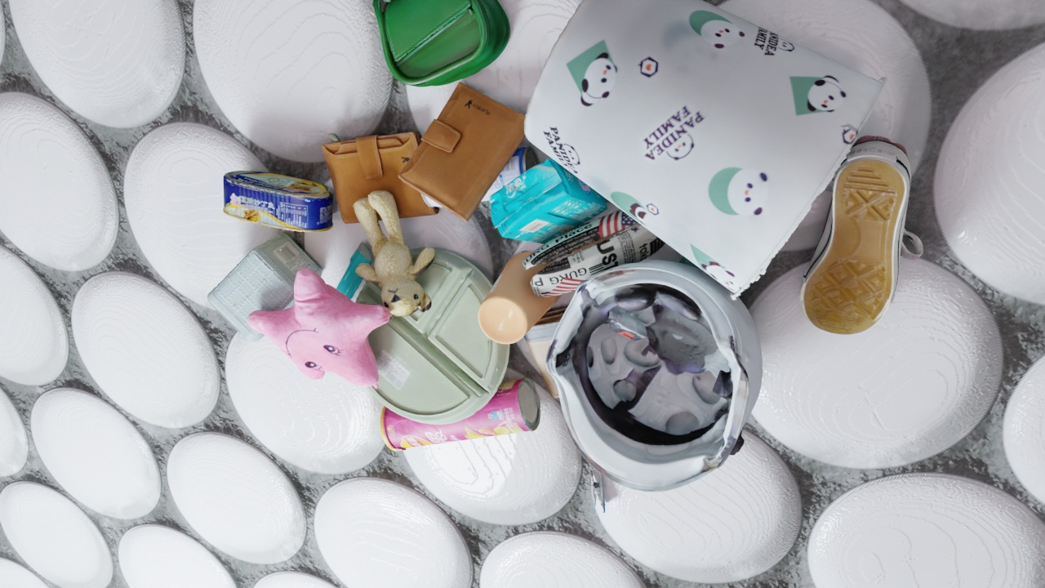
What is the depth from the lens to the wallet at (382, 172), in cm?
91.7
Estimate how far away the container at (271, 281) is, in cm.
100.1
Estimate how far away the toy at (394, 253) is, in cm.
90.7
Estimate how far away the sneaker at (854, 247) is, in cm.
75.0
